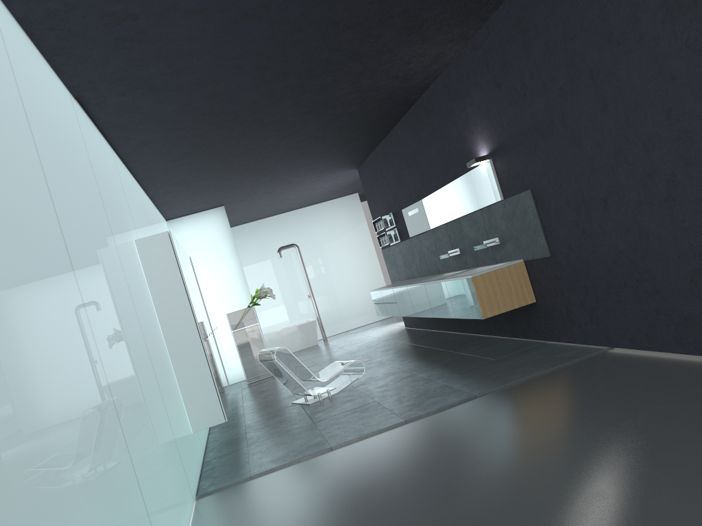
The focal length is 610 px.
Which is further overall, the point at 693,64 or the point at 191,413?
the point at 191,413

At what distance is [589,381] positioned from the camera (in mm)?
5458

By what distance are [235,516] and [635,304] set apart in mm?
4053

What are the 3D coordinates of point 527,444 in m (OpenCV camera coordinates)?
(1.27, 1.21, 4.37)

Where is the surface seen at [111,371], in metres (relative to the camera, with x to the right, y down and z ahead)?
(-1.46, 0.58, 3.71)

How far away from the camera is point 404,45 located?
22.2 ft

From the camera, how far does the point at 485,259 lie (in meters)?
8.60

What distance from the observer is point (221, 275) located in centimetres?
1316

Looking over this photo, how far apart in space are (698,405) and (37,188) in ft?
14.3

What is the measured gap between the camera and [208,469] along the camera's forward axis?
636 cm

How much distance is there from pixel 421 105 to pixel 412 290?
2911mm

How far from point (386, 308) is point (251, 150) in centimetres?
430

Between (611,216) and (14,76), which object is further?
(611,216)

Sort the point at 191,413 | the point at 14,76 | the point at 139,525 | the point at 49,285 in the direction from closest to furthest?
the point at 49,285 → the point at 139,525 → the point at 14,76 → the point at 191,413

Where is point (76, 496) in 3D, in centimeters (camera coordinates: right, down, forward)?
(-110, 88, 244)

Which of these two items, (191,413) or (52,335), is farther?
(191,413)

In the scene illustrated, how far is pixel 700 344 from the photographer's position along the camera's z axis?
5.07 metres

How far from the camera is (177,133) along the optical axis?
7.43m

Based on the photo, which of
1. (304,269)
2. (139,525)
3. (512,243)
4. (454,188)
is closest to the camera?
(139,525)

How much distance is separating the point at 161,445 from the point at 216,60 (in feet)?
11.3

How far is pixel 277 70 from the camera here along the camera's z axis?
637 cm

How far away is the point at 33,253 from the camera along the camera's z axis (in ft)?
9.36

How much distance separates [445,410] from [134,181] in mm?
5576
